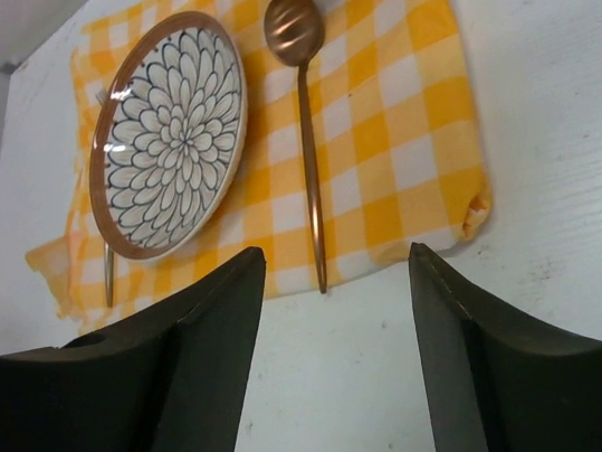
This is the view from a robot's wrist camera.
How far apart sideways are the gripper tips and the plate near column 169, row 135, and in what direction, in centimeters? The horizontal offset in the image from the tool tip to the plate near column 169, row 135 is 16 cm to the left.
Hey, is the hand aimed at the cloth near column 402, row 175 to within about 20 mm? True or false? False.
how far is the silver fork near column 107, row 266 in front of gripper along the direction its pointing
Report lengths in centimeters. Measured along the approach axis, the fingertips are short of the silver fork near column 107, row 266 by 14 cm.
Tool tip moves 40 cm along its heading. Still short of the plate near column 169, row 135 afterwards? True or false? False.
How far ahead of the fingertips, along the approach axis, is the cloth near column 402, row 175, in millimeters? Ignoring sideways offset, the cloth near column 402, row 175 is ahead of the fingertips along the tool axis by 81 mm.
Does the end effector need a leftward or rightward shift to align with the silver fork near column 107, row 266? To grasp the silver fork near column 107, row 266, the jaws have to slide left.
